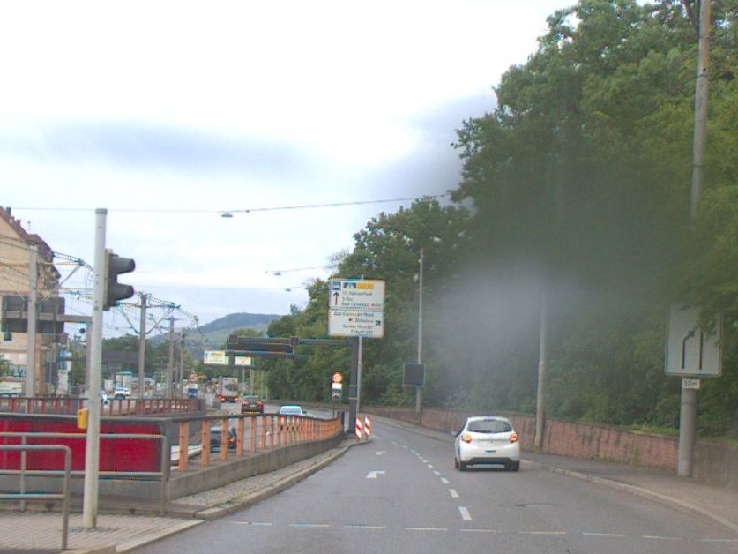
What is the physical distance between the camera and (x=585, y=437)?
61707mm

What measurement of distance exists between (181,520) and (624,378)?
30638mm

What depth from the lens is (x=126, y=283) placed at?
15.3m

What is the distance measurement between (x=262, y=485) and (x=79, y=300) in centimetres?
3878

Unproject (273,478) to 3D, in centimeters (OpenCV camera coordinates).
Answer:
(-201, 405, 3001)

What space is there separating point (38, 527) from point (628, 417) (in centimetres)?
3554

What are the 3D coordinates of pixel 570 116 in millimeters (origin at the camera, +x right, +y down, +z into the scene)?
(8668, -6601, 61450)

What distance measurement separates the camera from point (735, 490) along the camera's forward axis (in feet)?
87.3

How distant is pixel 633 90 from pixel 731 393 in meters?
26.6

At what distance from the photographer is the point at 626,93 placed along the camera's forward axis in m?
54.5

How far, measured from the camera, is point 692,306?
29368 mm

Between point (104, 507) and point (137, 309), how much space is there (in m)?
2.04

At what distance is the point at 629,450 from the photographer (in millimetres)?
45762

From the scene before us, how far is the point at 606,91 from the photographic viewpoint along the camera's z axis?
61.0m

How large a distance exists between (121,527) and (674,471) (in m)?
23.1

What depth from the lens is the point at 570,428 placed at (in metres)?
62.2

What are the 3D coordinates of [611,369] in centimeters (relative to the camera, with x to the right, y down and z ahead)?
(796, 289, 4648)

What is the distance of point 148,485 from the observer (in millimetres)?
18367
